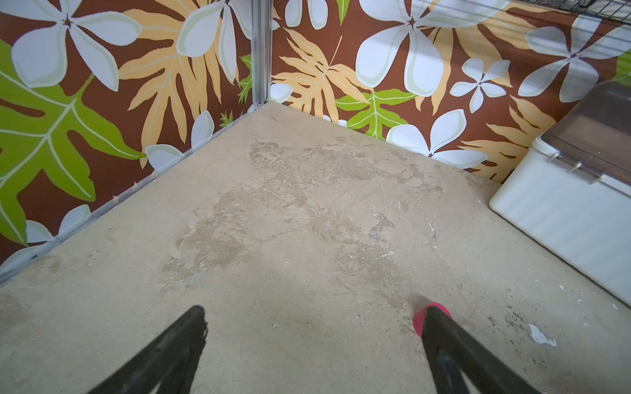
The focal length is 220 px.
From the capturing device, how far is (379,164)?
0.469 meters

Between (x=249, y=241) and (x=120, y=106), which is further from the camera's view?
(x=120, y=106)

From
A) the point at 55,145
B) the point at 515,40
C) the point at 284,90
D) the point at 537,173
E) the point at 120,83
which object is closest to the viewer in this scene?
the point at 55,145

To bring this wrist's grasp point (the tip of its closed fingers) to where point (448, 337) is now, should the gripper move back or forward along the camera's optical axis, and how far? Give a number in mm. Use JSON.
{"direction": "back", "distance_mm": 17}

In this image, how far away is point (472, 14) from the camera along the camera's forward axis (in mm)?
393

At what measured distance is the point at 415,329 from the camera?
0.829 ft

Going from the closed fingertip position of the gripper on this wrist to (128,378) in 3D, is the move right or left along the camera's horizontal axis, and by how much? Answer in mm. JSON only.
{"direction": "left", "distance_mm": 49}

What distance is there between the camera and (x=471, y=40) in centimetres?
41.3

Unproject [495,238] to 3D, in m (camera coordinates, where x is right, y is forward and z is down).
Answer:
(0.308, 0.374, 0.070)

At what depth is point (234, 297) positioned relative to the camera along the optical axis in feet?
0.808

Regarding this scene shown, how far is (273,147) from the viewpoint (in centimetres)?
44.9

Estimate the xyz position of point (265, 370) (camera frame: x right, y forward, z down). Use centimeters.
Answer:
(-4.6, 20.7, 15.4)

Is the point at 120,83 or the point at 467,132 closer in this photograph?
the point at 120,83

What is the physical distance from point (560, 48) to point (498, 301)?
41.3cm

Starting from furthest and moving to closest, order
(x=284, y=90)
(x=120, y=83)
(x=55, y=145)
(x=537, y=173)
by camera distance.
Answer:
1. (x=284, y=90)
2. (x=537, y=173)
3. (x=120, y=83)
4. (x=55, y=145)

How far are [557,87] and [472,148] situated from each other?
0.520ft

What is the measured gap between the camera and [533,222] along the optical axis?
1.220ft

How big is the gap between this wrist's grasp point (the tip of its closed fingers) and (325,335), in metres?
0.167

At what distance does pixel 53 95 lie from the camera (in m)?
0.249

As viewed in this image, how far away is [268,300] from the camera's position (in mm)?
250

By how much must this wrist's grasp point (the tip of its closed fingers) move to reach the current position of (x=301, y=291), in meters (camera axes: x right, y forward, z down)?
(-0.014, 0.168, 0.057)

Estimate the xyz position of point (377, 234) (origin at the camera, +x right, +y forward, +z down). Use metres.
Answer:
(0.097, 0.340, 0.058)

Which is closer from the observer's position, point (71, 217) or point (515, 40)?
point (71, 217)

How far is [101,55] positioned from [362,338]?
445mm

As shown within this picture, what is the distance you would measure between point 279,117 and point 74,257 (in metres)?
0.422

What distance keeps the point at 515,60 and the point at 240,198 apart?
1.778ft

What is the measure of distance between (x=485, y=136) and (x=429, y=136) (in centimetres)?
11.1
